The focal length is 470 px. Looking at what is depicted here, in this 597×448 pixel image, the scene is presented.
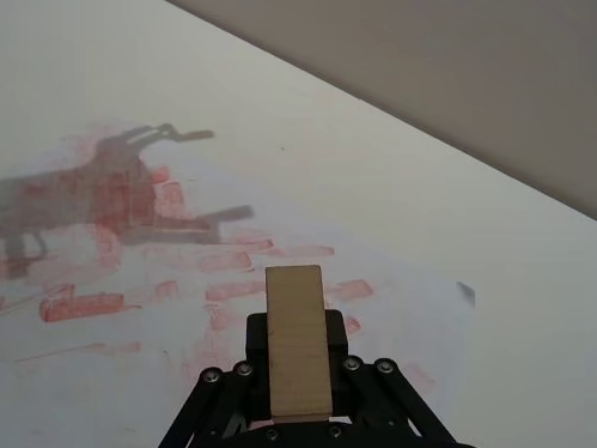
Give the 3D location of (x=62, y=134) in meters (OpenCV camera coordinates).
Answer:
(-0.162, -0.061, 0.315)

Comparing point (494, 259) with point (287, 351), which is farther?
point (494, 259)

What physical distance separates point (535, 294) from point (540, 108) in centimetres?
12.7

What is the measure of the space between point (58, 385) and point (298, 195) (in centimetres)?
17.3

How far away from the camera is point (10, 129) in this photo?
0.31m

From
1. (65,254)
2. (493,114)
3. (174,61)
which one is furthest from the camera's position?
(174,61)

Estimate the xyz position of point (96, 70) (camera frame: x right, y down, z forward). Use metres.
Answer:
(-0.160, -0.122, 0.361)

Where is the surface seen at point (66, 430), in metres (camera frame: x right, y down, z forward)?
(-0.105, 0.094, 0.213)

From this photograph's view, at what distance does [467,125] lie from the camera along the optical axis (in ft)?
1.20

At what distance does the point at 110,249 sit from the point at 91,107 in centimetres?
12.9

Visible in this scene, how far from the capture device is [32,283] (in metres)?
0.25

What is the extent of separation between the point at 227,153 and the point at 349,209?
9.2 centimetres

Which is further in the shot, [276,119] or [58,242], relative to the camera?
[276,119]

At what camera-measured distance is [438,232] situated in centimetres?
31.3

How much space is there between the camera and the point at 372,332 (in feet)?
0.84

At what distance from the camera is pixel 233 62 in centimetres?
39.5

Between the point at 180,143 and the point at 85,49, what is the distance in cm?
13.9

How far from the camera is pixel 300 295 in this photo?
15.0cm

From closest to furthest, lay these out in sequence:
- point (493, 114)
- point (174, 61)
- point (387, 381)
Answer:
point (387, 381) → point (493, 114) → point (174, 61)

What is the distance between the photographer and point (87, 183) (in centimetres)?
29.2

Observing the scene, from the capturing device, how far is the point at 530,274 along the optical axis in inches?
12.03

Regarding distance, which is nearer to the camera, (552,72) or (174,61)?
(552,72)

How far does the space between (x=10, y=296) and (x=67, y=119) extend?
13.9cm
